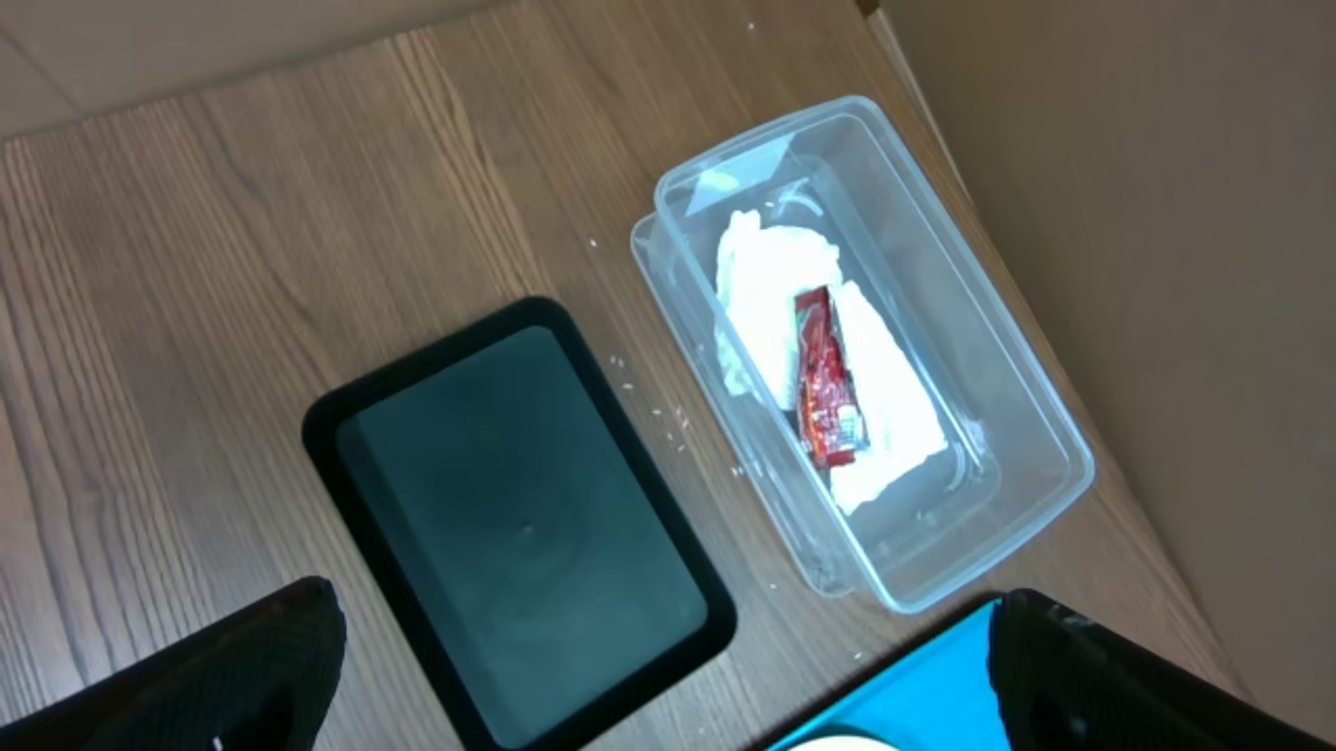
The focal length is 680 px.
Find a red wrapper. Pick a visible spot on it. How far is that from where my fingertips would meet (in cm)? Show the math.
Where the fingertips would meet: pixel (663, 617), depth ~ 9.5 cm
Red wrapper: pixel (831, 430), depth ~ 49.8 cm
Ahead = object depth - fingertip depth = 49.8 - 9.5 = 40.3 cm
Right of the fingertips ~ 12.0 cm
Down from the fingertips ~ 0.5 cm
Total distance = sqrt(ahead**2 + right**2 + down**2) = sqrt(40.3**2 + 12.0**2 + 0.5**2) = 42.1 cm
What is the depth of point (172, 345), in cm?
44.4
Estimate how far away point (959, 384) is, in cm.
54.1
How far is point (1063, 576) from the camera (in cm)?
55.1
